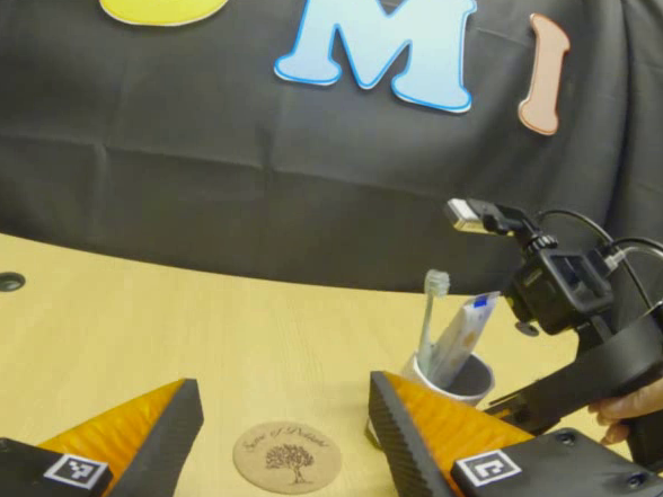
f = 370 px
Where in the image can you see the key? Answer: I don't see any key in this image.
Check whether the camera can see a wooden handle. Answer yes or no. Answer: No.
Locate the round cork coaster with one point. Answer: (288, 455)
Tell me the distance from the viewpoint to point (318, 451). Give it in mm. A rough figure will do. Answer: Approximately 314 mm.
